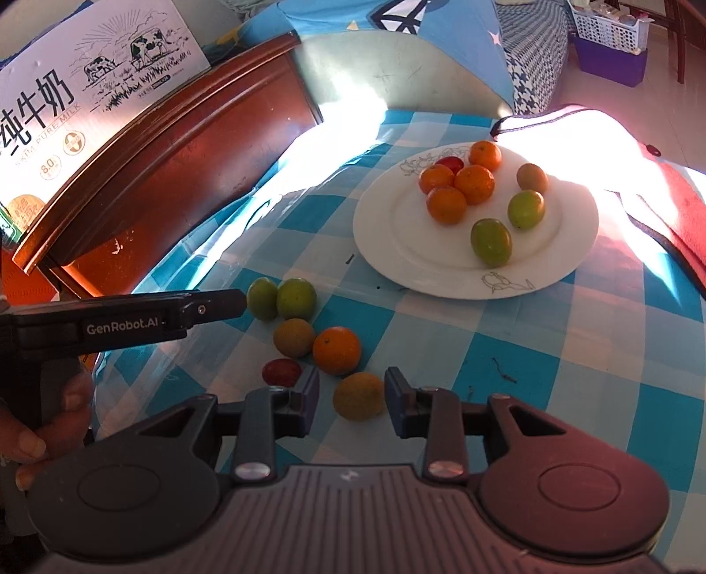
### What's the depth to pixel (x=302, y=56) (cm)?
42.0 cm

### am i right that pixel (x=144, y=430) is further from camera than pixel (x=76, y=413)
No

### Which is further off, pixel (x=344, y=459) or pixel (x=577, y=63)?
Pixel (x=577, y=63)

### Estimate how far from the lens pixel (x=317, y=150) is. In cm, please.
43.7 cm

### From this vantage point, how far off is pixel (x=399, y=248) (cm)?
24.2 cm

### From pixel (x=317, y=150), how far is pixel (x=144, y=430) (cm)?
44.4 cm

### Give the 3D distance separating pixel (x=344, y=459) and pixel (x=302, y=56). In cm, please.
54.3 cm

